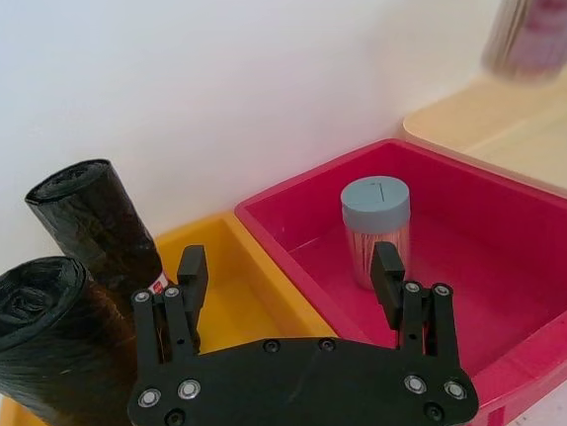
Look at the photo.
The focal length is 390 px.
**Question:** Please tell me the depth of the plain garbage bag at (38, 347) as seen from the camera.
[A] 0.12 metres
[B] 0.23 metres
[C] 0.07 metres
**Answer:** A

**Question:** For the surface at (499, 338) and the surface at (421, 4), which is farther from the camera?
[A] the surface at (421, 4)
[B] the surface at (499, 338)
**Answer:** A

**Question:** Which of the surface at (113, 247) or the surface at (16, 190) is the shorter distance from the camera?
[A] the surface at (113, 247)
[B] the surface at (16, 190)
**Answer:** A

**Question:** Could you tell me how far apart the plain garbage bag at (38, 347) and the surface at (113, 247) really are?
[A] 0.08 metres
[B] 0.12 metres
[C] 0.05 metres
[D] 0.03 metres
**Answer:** B

